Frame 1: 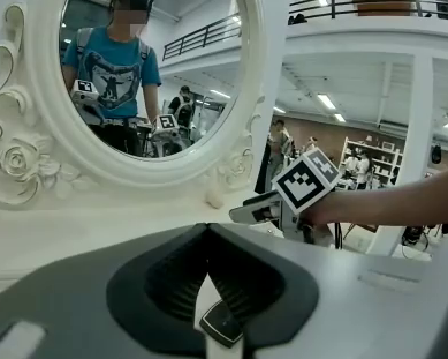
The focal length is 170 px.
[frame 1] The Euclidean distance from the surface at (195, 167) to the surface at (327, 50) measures 264.6 cm.
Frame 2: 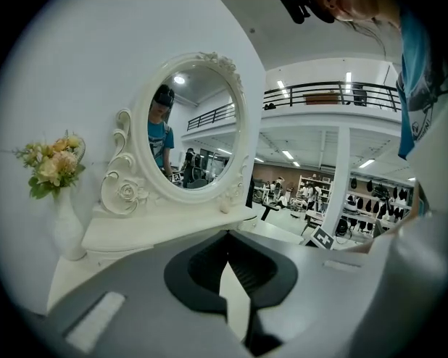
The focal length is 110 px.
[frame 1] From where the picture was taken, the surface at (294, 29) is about 196.5 cm away.
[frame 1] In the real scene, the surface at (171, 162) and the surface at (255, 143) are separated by 31.1 cm, point to point.
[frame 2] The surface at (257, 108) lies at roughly 68.4 cm from the camera.
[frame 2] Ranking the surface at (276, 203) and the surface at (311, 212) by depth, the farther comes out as the surface at (276, 203).
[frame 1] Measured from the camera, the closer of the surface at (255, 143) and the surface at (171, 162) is the surface at (171, 162).
